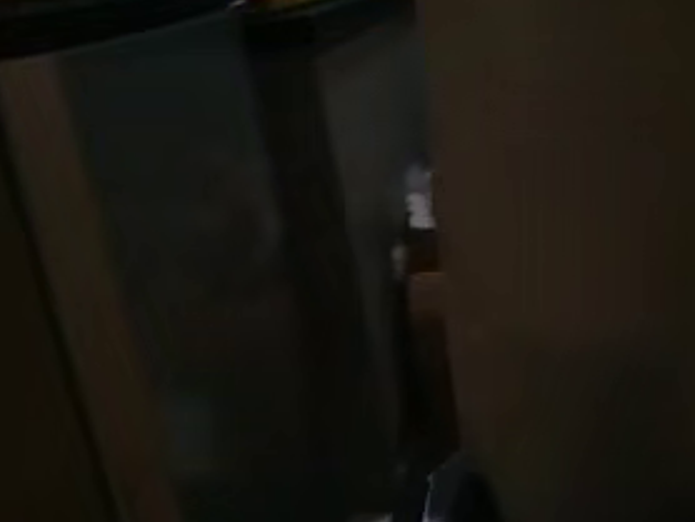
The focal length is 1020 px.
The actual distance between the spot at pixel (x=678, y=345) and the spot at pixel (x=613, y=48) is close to twenty-three millimetres.
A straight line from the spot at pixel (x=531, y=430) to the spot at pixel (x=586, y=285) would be thirteen millimetres long.
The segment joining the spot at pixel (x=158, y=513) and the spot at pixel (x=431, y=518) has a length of seven hundred sixty-seven millimetres.
